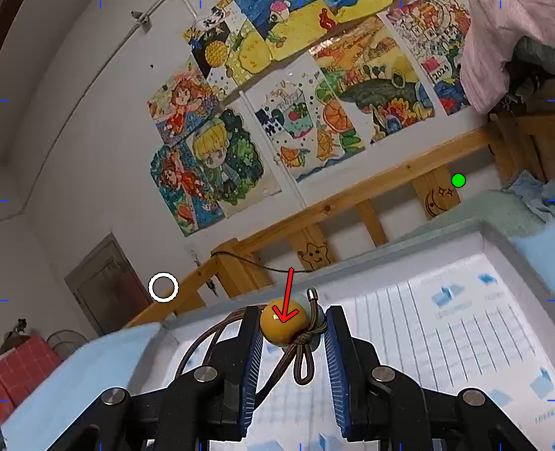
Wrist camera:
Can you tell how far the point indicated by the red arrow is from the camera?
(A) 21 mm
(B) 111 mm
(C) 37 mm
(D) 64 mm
B
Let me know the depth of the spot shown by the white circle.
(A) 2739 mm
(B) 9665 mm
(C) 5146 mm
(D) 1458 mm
D
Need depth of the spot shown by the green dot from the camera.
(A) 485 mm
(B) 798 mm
B
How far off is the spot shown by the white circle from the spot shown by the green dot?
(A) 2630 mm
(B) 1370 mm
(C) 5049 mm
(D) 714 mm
B
